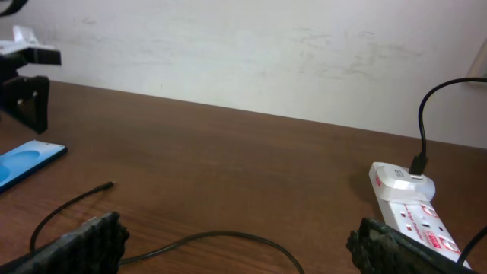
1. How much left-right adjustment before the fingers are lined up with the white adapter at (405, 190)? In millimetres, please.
Right: 219 mm
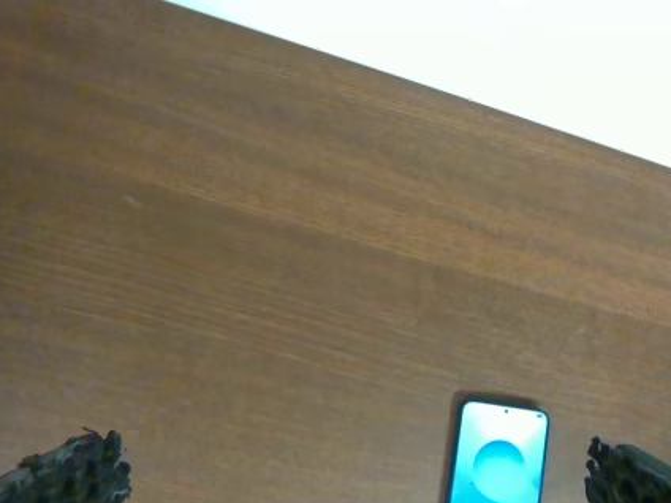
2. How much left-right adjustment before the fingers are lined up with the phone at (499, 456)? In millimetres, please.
Right: 104 mm
